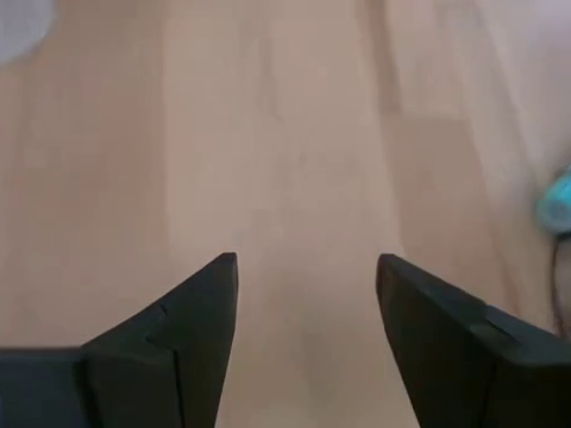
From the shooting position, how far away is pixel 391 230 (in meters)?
0.17

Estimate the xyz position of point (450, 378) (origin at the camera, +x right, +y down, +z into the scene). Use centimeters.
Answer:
(3.0, 3.0, 7.2)

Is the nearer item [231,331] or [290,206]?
[231,331]

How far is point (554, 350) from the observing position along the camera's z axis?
0.200 feet

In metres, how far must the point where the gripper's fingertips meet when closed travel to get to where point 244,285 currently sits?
0.04

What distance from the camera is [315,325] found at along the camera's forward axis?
14.6cm

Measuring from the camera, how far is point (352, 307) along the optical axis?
0.500 feet

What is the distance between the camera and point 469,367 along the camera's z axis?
0.217 ft

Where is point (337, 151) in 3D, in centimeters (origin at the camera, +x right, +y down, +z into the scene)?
(2.3, -2.7, 17.2)

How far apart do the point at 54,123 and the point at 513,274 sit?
204 millimetres

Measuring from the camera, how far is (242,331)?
0.448ft

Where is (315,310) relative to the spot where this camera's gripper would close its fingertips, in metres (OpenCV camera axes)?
(0.006, 0.018, 0.038)

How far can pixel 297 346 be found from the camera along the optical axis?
14.1cm

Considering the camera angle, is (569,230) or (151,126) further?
(569,230)

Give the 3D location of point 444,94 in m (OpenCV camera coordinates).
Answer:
(0.082, -0.062, 0.203)

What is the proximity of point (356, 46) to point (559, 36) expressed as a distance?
15.2 centimetres

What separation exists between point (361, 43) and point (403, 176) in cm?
7.2

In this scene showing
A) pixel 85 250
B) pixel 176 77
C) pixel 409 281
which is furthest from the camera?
pixel 176 77

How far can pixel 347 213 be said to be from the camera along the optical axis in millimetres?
164

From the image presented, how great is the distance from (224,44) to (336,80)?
54 millimetres

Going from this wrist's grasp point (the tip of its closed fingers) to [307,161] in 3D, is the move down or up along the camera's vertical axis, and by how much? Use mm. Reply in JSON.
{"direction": "up", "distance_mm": 41}

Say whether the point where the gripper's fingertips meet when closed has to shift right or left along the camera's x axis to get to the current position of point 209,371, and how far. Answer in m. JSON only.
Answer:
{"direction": "left", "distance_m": 0.021}

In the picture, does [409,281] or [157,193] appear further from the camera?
[157,193]

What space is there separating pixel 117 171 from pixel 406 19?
0.17 meters

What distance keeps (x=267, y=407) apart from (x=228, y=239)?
0.06 m

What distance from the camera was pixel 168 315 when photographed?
0.224 ft

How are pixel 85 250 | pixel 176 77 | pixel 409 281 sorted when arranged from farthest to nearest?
pixel 176 77 → pixel 85 250 → pixel 409 281
